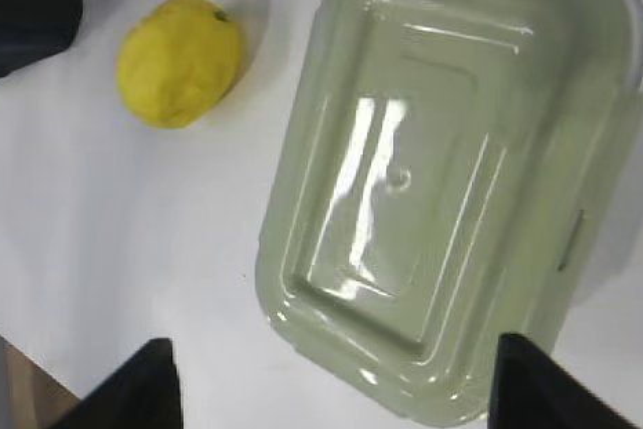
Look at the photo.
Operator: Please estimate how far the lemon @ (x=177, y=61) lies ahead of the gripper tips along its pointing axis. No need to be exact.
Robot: 20 centimetres
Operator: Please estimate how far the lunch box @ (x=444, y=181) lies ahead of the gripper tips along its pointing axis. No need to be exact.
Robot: 9 centimetres
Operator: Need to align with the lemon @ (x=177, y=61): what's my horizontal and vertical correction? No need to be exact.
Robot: left 6 centimetres, then up 2 centimetres
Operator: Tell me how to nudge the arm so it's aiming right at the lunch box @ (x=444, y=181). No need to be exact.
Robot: right 4 centimetres, then up 0 centimetres
